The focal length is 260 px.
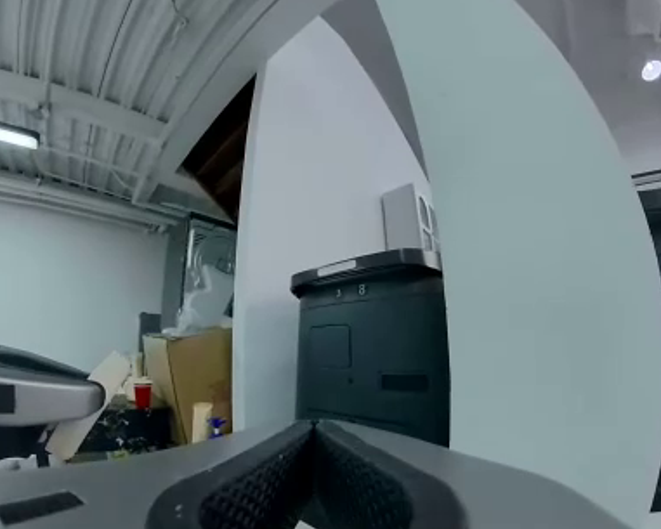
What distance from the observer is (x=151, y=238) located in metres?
3.269

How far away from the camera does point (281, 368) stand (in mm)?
995

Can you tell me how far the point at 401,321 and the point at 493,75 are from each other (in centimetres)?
53.8

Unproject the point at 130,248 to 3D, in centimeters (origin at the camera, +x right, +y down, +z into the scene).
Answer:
(-267.2, -27.0, 300.4)

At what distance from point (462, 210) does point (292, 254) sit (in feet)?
3.138

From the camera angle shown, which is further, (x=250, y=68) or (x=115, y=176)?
(x=115, y=176)

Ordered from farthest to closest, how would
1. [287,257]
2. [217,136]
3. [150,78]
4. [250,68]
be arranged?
[217,136] > [150,78] > [250,68] > [287,257]

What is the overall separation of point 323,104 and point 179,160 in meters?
1.412

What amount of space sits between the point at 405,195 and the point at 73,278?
12.225 feet

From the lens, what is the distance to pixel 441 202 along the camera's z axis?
0.972 feet

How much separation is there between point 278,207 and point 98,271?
120.29 inches

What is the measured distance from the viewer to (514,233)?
237mm

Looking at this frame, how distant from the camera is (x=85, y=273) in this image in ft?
8.192

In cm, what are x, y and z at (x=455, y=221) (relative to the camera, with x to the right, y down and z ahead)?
(13.9, -5.0, 28.1)

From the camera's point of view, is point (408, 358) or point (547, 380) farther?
point (408, 358)

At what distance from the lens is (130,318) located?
9.200ft

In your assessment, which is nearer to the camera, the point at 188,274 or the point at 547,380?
the point at 547,380

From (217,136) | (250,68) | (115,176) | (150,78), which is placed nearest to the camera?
(250,68)

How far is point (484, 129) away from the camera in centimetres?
27.3

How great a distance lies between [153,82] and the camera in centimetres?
158.8

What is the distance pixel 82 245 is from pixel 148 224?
91.5 cm

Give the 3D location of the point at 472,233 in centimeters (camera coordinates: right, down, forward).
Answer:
(15.2, -3.5, 26.6)

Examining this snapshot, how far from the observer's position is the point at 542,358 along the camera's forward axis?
196 mm
